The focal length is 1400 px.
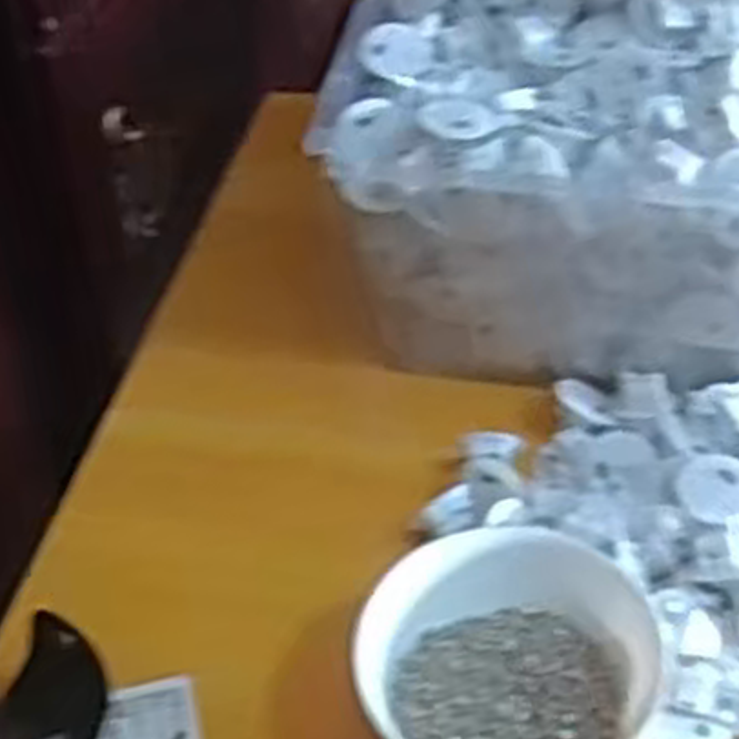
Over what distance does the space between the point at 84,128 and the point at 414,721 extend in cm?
31.5

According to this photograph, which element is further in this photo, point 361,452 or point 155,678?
point 361,452

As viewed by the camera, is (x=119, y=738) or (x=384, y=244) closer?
(x=119, y=738)

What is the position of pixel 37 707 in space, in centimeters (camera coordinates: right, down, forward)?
(-12.9, 13.1, 54.5)

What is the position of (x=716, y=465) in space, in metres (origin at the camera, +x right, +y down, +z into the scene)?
(0.149, 0.041, 0.610)

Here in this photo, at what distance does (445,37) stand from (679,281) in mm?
168

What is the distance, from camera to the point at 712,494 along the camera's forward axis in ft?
1.968

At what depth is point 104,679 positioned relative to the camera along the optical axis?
0.570m

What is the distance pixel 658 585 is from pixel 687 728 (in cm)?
7.0

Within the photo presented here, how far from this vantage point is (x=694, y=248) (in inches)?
23.69

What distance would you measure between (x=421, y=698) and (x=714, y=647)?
0.118m

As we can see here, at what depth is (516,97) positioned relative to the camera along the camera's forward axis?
63.8 centimetres

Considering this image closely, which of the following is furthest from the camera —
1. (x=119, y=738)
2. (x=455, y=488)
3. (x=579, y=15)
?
(x=579, y=15)

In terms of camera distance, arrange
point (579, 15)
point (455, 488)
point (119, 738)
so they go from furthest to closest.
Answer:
1. point (579, 15)
2. point (455, 488)
3. point (119, 738)

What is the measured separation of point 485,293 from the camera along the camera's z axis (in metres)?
0.655

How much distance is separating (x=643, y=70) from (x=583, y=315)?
0.378 ft

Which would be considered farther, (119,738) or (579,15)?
(579,15)

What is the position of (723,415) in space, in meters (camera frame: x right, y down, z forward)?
(0.161, 0.021, 0.645)

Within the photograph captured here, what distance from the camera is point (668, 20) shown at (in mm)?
661

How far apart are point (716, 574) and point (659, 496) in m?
0.040

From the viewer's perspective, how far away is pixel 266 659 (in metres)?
0.593

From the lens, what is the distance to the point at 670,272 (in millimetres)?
626

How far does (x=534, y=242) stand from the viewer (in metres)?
0.627
